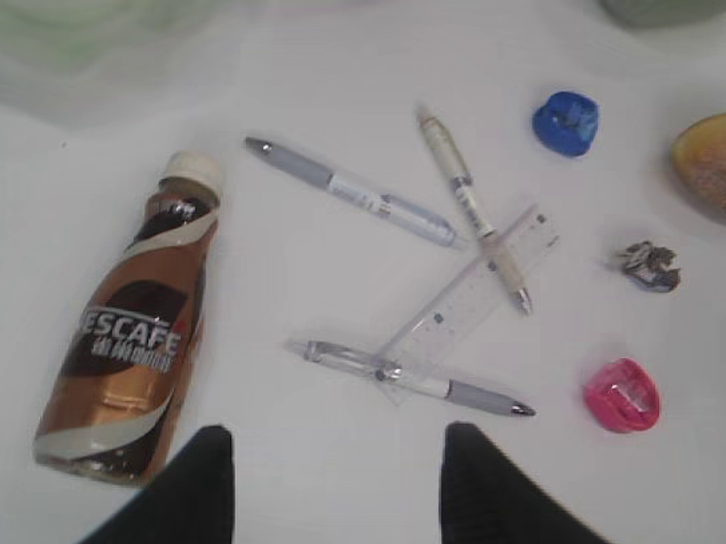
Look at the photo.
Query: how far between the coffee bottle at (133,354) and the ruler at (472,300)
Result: ~7.9 in
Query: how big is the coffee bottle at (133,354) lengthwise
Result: ~6.5 in
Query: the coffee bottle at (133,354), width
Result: ~2.1 in
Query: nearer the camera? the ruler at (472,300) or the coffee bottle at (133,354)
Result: the coffee bottle
